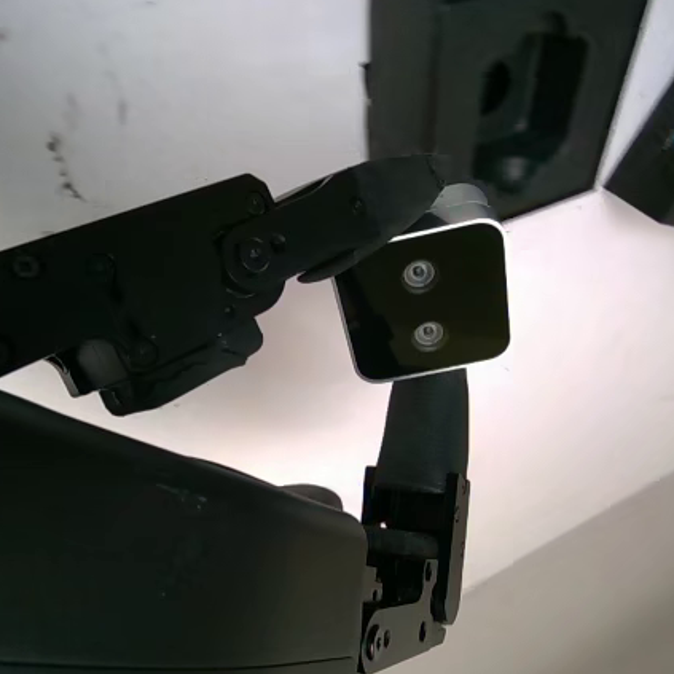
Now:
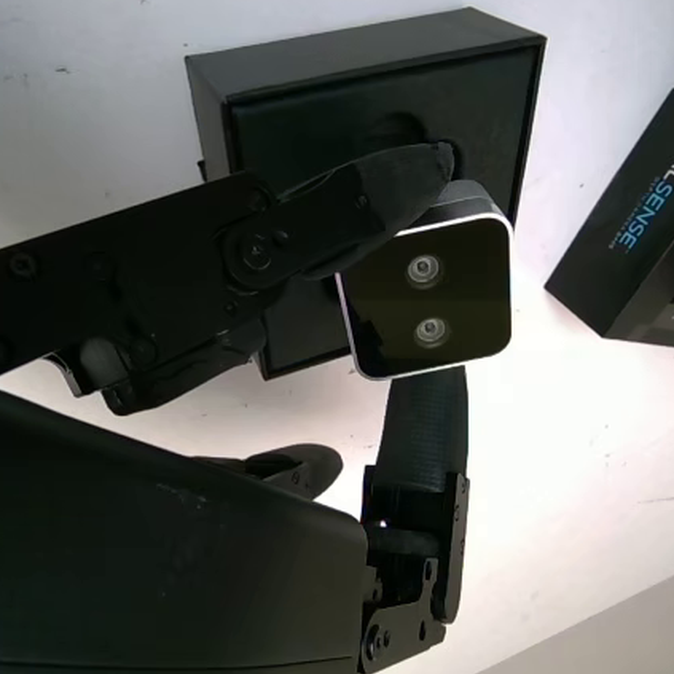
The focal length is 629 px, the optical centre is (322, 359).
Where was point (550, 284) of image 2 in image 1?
[611, 183]
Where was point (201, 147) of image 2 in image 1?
[369, 49]
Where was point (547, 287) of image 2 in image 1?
[607, 187]
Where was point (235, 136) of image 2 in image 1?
[437, 29]
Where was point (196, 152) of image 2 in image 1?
[361, 55]
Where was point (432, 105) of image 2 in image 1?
[577, 6]
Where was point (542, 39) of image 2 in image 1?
out of view
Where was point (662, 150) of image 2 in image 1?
out of view
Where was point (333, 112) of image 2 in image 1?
[508, 10]
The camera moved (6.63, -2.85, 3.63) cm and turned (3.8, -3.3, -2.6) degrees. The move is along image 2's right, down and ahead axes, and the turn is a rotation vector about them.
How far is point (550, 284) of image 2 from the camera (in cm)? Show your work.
Same point in image 1: (611, 183)
Lens distortion: small
With the camera's turn undone = (611, 183) rotated by (-3.8, 3.3, 2.6) degrees = (658, 237)
Disparity in x = 658 - 550 = 108 px
Pixels from centre = 658 - 322 = 336 px
Depth = (focal length · move right - pixels from centre · move ahead) / disparity = (629 · 6.63 - 336 · 3.63) / 108 = (4170.27 - 1219.68) / 108 = 2950.59 / 108 = 27.3 cm
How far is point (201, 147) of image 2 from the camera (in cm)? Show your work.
Same point in image 1: (369, 49)
Lens distortion: small
With the camera's turn undone = (369, 49) rotated by (-3.8, 3.3, 2.6) degrees = (416, 101)
Disparity in x = 416 - 201 = 215 px
Pixels from centre = 416 - 322 = 94 px
Depth = (focal length · move right - pixels from centre · move ahead) / disparity = (629 · 6.63 - 94 · 3.63) / 215 = (4170.27 - 341.22) / 215 = 3829.05 / 215 = 17.8 cm
